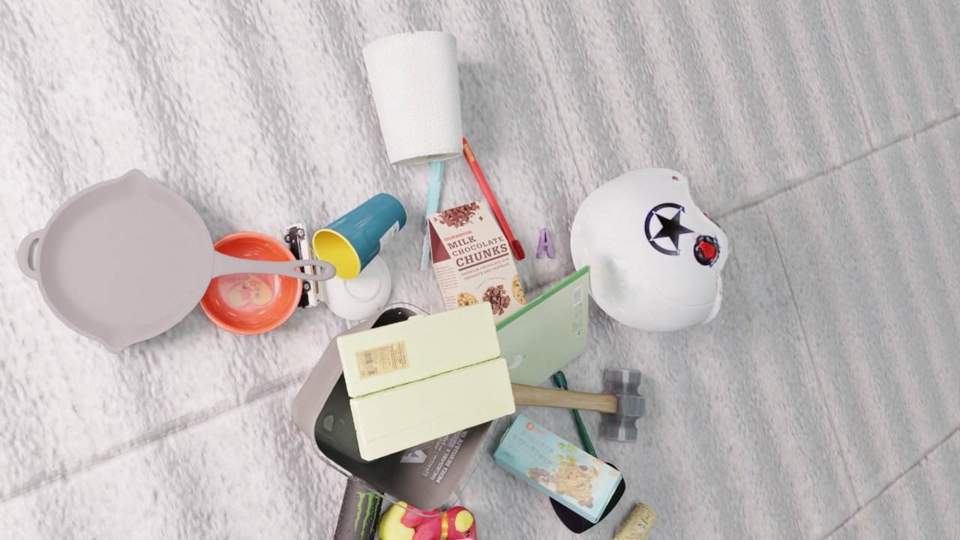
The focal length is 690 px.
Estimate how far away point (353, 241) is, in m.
0.893
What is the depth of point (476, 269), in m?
0.980
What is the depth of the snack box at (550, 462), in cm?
100.2
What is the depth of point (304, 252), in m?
0.901
